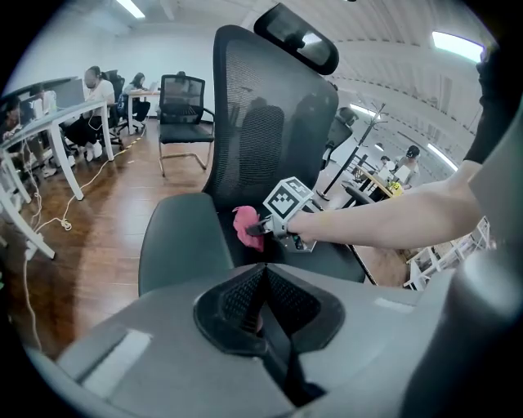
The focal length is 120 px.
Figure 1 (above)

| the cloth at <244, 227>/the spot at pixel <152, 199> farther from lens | The spot at pixel <152, 199>. |
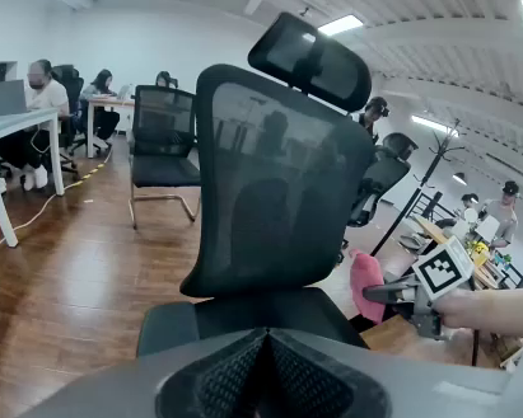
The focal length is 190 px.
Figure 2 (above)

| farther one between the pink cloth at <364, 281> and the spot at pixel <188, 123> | The spot at pixel <188, 123>. |
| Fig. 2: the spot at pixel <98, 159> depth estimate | 79 inches. |
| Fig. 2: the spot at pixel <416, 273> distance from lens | 10 inches. |
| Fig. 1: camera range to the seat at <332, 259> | 14 inches. |
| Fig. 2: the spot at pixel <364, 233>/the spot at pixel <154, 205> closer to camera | The spot at pixel <154, 205>. |
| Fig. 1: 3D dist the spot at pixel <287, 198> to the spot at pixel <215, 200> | 8 inches. |
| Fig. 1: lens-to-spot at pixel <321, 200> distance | 71 inches. |
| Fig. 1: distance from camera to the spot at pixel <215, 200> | 13 inches. |
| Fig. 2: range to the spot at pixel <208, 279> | 17 inches. |
